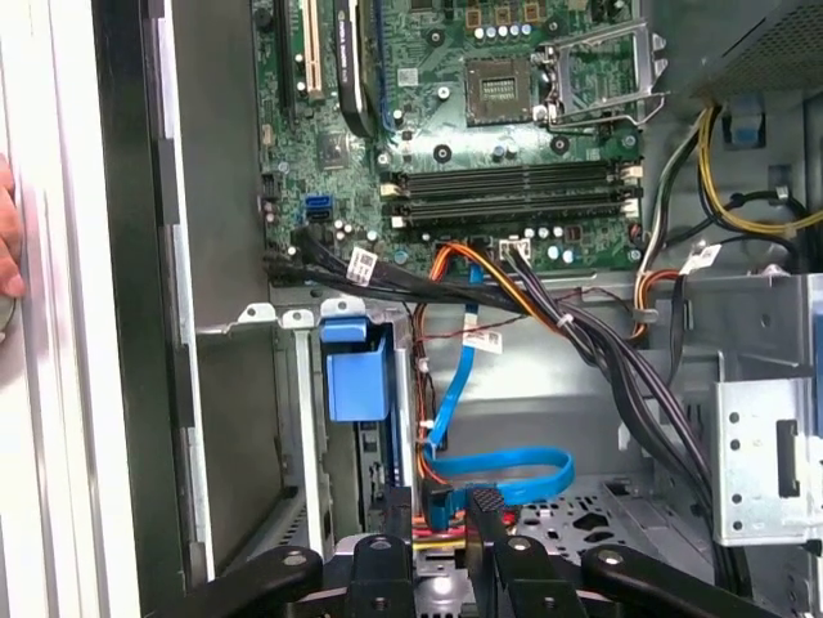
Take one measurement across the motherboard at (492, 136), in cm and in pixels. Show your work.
Physical span ≈ 24.9 cm
Edge pixels: (260, 136), (641, 136)
Apparent span = 641 − 260 = 381 px
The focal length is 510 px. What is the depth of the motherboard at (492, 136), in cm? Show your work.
Distance = focal length × physical span ÷ apparent span = 510 × 24.9 ÷ 381 = 33.3 cm
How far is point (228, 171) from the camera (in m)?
0.277
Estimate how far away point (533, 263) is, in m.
0.331
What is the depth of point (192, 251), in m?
0.217
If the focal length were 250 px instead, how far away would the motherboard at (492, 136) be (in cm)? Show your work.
Distance = focal length × physical span ÷ apparent span = 250 × 24.9 ÷ 381 = 16.3 cm
